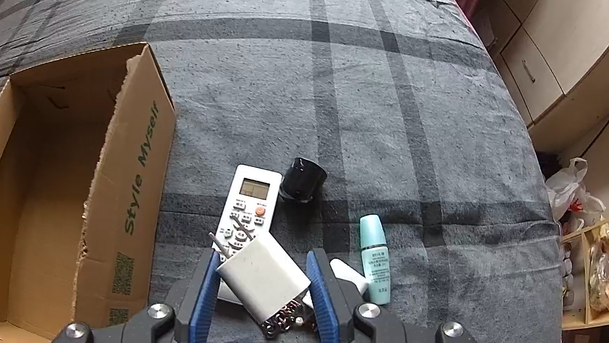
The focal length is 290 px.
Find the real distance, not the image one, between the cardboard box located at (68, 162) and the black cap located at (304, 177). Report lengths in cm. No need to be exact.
around 29 cm
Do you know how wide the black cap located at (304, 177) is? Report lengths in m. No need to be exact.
around 0.03 m
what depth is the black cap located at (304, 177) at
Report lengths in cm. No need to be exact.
around 27 cm
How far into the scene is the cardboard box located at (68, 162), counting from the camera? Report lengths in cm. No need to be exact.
around 30 cm
